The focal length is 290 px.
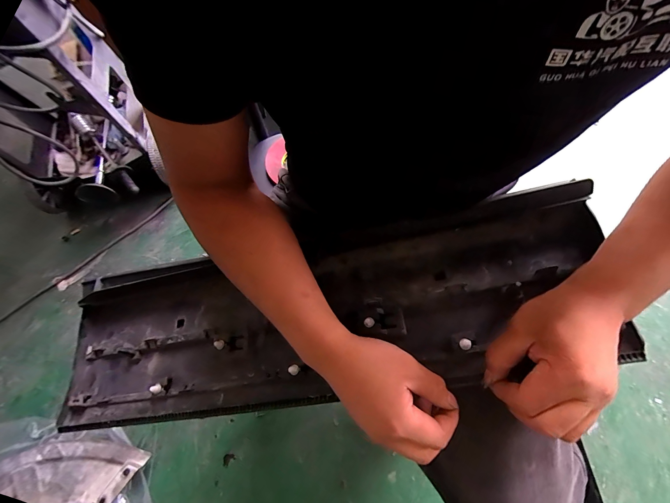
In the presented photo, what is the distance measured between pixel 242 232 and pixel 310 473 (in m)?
0.793

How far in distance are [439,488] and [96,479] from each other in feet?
3.127

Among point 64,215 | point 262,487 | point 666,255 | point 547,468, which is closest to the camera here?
point 666,255

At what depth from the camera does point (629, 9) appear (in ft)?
0.539

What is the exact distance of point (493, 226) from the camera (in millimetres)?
365

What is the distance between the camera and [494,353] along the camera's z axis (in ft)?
0.955

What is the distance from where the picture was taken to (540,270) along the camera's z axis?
339mm

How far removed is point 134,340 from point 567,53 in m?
0.573

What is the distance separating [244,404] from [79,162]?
112.7cm

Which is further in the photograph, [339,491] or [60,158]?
[60,158]

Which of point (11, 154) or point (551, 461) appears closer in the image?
point (551, 461)

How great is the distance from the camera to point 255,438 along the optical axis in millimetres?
831

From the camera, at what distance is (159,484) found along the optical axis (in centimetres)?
80.1

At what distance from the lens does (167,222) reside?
1119 millimetres

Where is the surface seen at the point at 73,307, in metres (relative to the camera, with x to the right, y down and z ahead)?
(-0.906, 0.195, 1.017)

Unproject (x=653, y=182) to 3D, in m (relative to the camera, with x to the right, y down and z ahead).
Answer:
(0.323, -0.070, 0.298)

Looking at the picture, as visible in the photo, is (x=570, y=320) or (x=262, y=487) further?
(x=262, y=487)

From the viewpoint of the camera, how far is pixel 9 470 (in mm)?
798

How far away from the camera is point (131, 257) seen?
3.508 feet

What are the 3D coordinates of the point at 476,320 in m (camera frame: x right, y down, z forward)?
(0.163, 0.080, 0.339)

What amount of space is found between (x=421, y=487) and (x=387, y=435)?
74.6cm

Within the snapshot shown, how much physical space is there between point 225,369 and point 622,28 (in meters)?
0.480

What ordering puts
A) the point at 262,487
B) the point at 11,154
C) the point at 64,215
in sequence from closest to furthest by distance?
1. the point at 262,487
2. the point at 11,154
3. the point at 64,215
